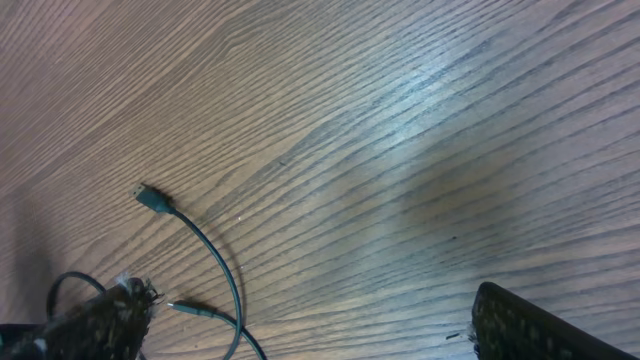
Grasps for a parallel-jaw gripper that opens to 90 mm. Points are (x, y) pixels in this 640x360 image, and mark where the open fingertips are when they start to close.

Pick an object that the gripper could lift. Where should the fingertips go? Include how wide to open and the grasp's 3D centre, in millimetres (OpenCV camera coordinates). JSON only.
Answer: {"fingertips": [[198, 292], [199, 325]], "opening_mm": 30, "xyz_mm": [-100, 111, 274]}

